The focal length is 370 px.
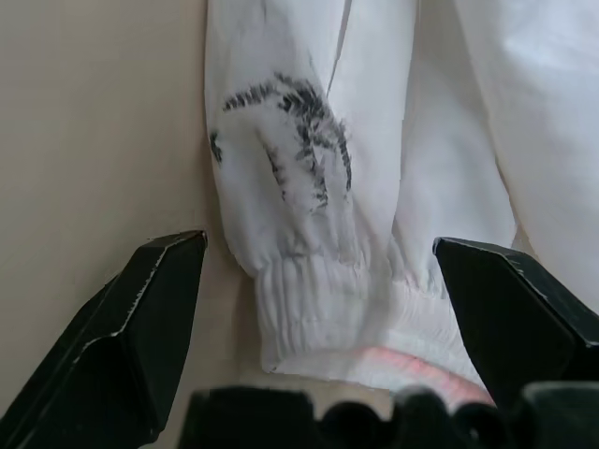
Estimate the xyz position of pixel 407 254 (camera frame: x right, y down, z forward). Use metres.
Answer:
(0.035, 0.010, 0.115)

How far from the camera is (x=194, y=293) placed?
8.4 cm

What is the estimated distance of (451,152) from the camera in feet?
0.41

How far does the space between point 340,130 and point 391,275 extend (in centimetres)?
4.7

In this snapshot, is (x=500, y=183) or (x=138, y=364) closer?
(x=138, y=364)

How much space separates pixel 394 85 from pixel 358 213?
46 millimetres

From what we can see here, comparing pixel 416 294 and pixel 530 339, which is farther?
pixel 416 294

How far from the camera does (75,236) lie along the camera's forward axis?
0.291 feet

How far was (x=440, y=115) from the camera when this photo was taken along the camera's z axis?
0.13 meters

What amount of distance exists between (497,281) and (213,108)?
0.08 metres

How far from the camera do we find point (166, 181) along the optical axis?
10.1 centimetres

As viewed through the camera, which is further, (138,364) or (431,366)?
(431,366)

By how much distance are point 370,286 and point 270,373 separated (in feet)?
0.13

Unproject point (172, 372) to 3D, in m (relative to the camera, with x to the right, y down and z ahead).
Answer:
(-0.024, 0.029, 0.073)

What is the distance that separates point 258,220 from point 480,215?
0.08m

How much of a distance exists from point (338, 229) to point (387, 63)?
59 millimetres

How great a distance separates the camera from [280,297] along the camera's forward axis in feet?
0.32

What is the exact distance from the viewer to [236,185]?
93 mm

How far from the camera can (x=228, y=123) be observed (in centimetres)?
9.0

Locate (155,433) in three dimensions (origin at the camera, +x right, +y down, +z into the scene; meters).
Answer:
(-0.025, 0.038, 0.067)

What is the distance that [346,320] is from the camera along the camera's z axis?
0.327ft
